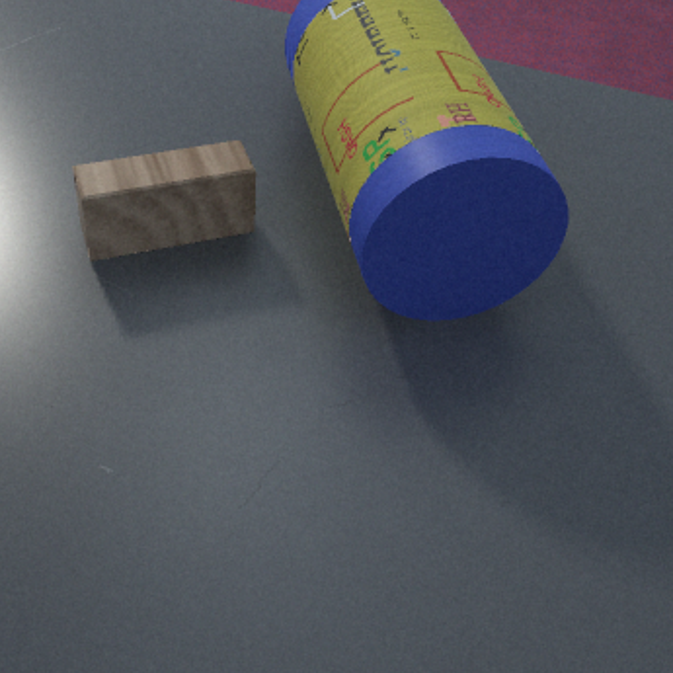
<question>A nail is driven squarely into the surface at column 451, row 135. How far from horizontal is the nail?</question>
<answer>About 80°</answer>
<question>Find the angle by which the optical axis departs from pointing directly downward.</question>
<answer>About 44°</answer>
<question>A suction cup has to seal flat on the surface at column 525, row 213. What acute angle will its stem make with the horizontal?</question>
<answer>About 0°</answer>
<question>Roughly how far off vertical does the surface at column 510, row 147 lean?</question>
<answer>About 71°</answer>
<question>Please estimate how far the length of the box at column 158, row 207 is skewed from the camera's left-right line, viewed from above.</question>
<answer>About 20°</answer>
